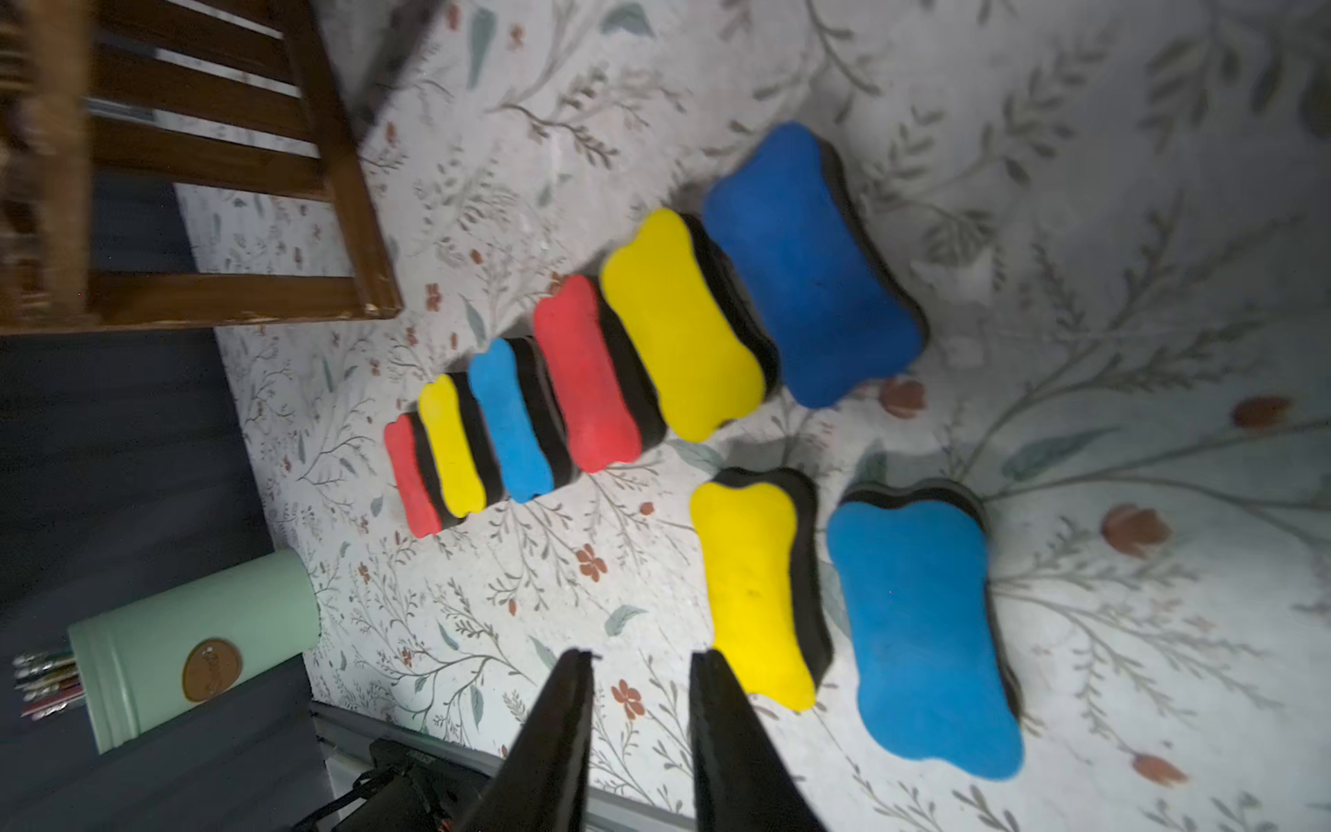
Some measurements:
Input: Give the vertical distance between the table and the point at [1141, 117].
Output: 0 in
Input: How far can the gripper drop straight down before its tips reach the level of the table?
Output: 3 in
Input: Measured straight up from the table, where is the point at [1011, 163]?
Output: 0 in
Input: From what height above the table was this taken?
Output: 6 in
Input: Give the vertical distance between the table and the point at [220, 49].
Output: 2 in
